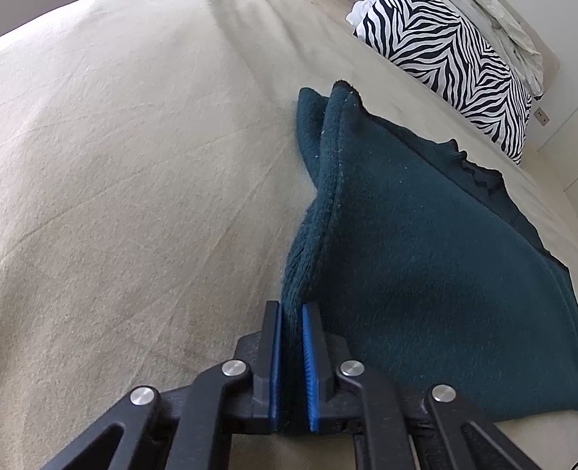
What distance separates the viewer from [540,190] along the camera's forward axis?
2.117 feet

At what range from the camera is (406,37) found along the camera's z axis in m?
0.558

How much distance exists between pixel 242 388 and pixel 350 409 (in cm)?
3.0

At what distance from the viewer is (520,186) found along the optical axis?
521 millimetres

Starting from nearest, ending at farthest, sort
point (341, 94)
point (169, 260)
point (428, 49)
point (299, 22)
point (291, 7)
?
point (169, 260) < point (341, 94) < point (299, 22) < point (291, 7) < point (428, 49)

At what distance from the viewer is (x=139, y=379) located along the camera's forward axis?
0.284 ft

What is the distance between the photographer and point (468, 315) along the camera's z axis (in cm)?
18.4

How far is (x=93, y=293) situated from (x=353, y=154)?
0.180 meters

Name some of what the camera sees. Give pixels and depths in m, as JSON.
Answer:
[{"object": "zebra-print pillow", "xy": [450, 60], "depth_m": 0.572}, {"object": "dark teal knitted garment", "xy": [425, 265], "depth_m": 0.179}, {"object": "bed sheet", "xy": [92, 167], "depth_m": 0.117}]

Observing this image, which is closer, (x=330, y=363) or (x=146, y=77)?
(x=330, y=363)

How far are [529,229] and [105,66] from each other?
1.774 ft

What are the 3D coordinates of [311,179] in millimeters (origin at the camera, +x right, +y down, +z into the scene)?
(14, -35, 185)

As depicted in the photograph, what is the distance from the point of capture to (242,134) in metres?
0.177

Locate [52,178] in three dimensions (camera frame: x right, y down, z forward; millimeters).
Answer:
(-108, -26, 105)

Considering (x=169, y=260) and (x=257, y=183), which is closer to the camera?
(x=169, y=260)

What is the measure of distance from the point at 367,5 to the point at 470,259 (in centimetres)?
79.7

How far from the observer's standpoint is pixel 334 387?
0.248 ft

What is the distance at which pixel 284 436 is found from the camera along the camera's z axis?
0.096 meters
